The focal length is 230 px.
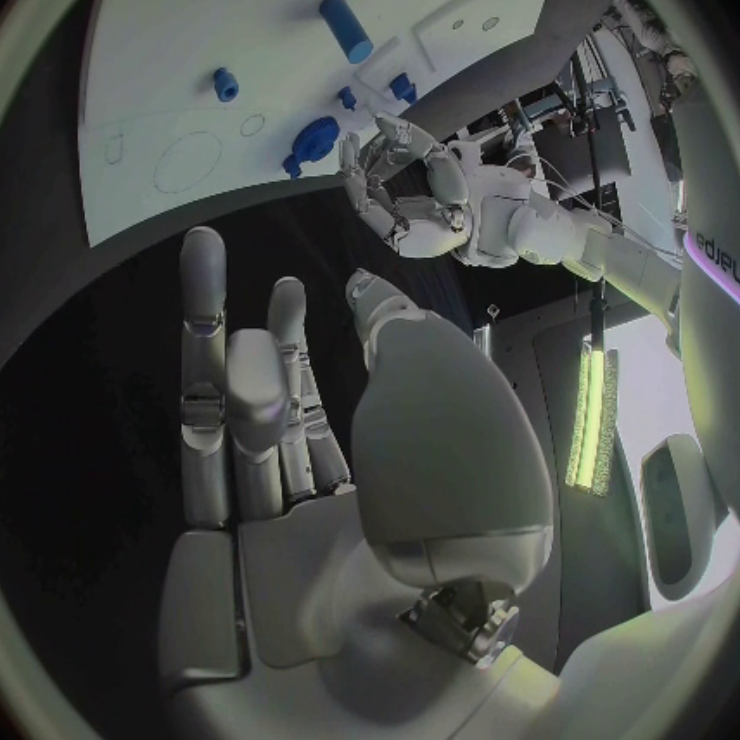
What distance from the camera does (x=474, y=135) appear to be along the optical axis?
1.24m

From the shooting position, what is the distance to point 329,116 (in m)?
0.20

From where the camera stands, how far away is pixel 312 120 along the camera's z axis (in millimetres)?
189

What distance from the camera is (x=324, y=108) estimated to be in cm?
18.1

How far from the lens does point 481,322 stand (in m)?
3.20

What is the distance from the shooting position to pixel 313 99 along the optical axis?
0.16 meters

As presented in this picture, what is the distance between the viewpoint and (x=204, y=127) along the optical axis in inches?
4.28

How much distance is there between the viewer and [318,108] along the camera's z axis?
0.578 ft

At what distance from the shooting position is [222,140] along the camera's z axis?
0.14 metres

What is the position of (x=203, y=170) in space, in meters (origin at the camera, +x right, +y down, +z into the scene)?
(-0.154, -0.149, 0.149)

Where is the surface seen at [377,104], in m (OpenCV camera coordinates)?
(0.014, -0.272, 0.222)
